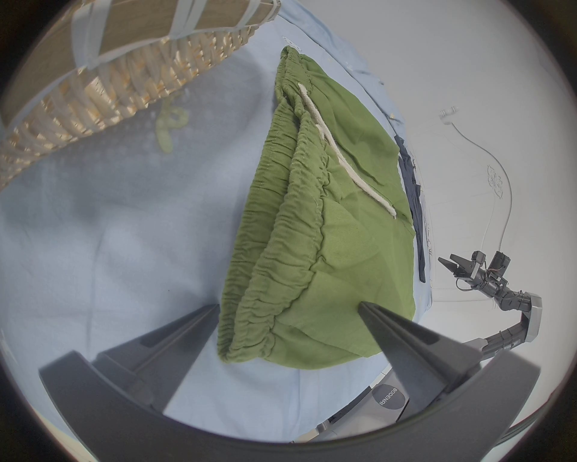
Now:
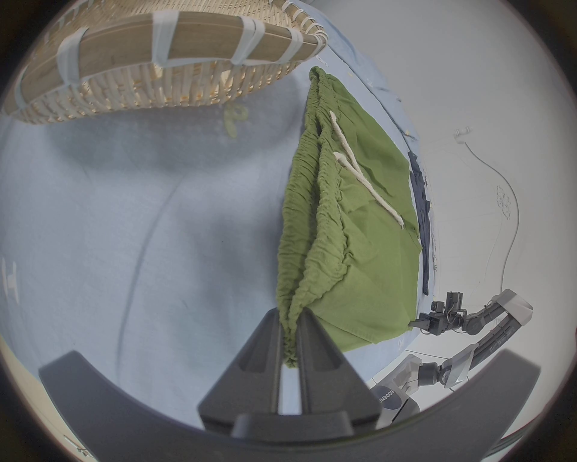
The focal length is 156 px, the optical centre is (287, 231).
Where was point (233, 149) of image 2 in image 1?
[167, 167]
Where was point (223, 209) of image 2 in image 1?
[160, 252]
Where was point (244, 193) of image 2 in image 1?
[185, 225]
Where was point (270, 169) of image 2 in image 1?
[219, 184]
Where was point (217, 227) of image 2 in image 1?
[156, 277]
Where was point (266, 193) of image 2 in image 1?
[216, 219]
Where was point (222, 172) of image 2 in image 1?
[153, 203]
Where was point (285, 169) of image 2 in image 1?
[241, 179]
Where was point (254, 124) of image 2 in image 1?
[197, 127]
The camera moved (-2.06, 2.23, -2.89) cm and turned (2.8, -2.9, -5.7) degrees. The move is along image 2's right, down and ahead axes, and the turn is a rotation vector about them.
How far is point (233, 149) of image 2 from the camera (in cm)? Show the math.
Match in image 1: (167, 167)
Lens distortion: too large to triangulate
Depth by eye ≈ 10.6 cm
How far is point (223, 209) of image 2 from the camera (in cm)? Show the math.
Match in image 1: (160, 252)
Lens distortion: too large to triangulate
Depth by eye ≈ 9.7 cm
